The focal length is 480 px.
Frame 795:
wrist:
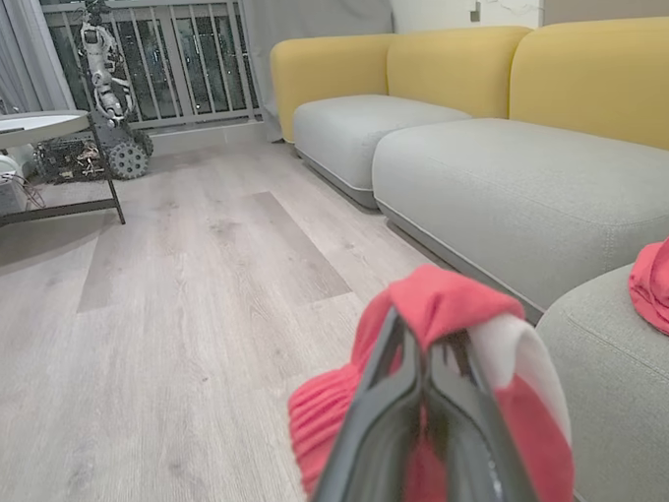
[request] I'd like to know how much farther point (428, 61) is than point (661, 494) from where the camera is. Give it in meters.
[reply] ~2.08 m
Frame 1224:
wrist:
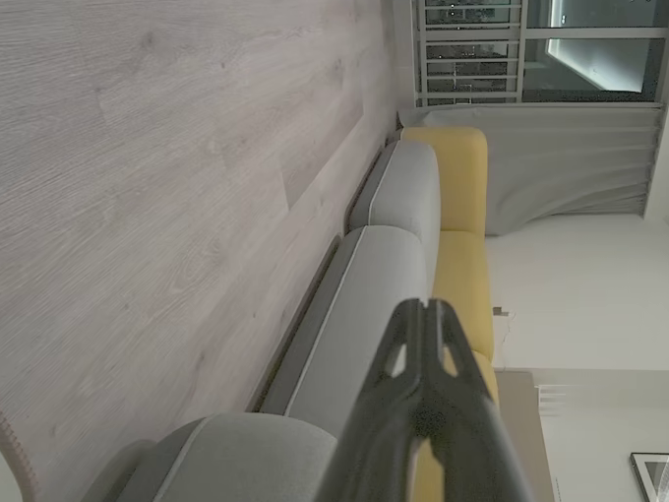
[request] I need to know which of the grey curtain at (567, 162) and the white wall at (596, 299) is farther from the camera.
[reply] the grey curtain
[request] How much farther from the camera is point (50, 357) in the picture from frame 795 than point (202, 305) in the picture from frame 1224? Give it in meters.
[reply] 0.32 m
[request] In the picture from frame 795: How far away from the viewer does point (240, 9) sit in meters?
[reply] ~3.65 m
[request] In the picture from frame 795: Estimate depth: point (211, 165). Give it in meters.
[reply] ~3.25 m
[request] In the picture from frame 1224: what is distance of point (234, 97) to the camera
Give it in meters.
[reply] ~1.15 m
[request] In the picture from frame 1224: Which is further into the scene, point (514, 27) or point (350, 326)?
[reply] point (514, 27)
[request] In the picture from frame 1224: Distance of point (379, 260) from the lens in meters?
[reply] ~1.74 m
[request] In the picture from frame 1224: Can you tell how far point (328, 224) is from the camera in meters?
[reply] ~1.90 m
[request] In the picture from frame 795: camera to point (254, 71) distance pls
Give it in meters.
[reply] ~3.79 m
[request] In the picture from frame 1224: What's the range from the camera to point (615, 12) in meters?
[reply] ~3.61 m
